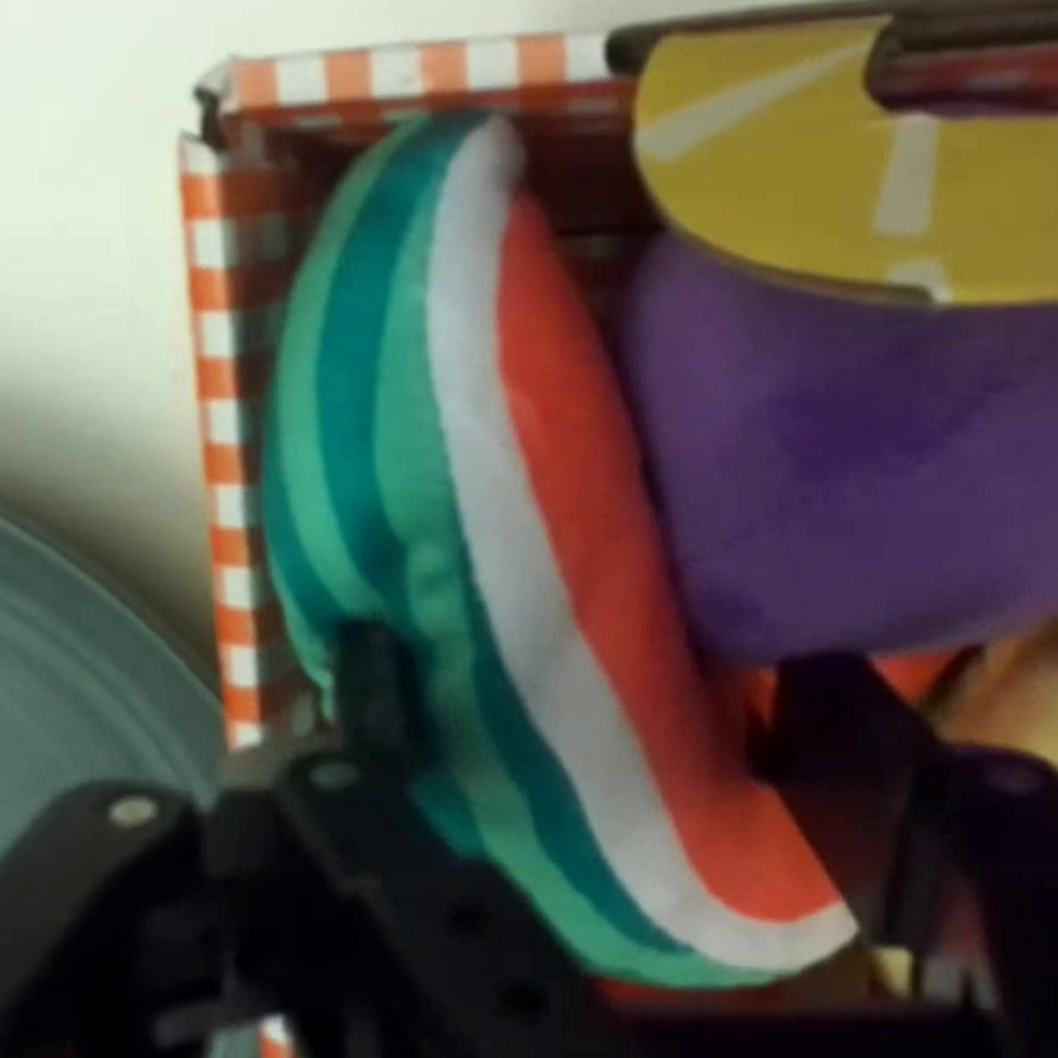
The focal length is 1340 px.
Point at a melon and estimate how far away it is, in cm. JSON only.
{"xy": [439, 474], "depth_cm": 13.6}
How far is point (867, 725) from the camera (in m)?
0.139
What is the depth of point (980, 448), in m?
0.132
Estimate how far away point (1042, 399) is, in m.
0.130
